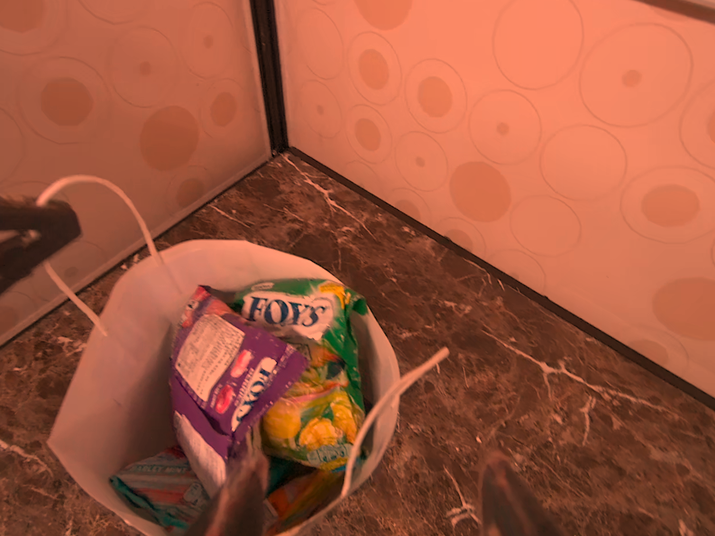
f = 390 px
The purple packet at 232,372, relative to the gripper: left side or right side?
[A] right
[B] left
B
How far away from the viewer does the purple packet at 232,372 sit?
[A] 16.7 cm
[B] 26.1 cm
B
